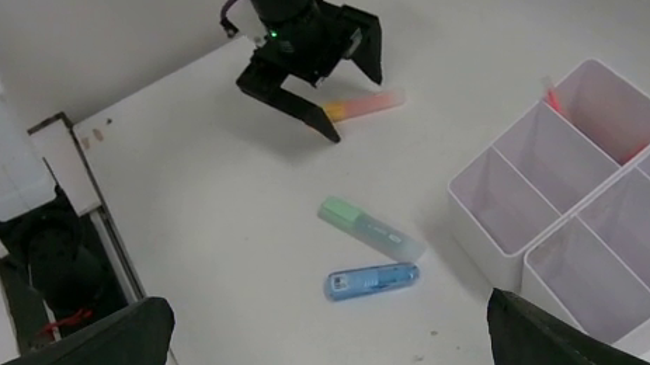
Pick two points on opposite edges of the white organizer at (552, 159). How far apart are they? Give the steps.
Physical size ≈ 18.5 cm
Edge pixels: (468, 252), (630, 84)
Size in the image = √((630 − 468)² + (252 − 84)²) = 233 px
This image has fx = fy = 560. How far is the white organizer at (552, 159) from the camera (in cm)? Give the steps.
Distance from the camera = focal length × physical size / size in the image = 560 × 18.5 / 233 = 44.5 cm
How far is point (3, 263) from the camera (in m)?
0.617
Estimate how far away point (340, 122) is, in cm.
64.9
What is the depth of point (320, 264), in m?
0.541
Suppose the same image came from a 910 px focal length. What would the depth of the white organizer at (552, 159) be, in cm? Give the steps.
Distance from the camera = focal length × physical size / size in the image = 910 × 18.5 / 233 = 72.3 cm
